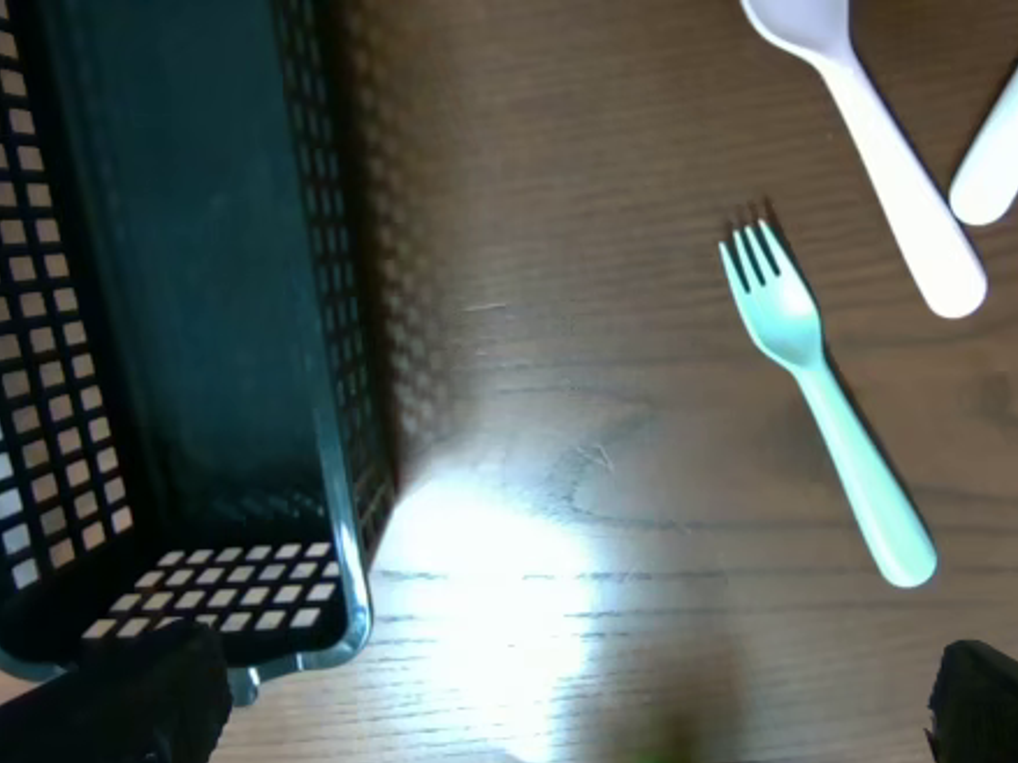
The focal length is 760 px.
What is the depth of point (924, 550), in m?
0.298
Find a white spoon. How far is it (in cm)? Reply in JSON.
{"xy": [917, 228], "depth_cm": 26.7}
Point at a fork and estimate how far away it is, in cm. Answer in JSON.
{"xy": [773, 298], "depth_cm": 27.6}
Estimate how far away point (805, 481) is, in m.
0.298
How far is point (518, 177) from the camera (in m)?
0.275
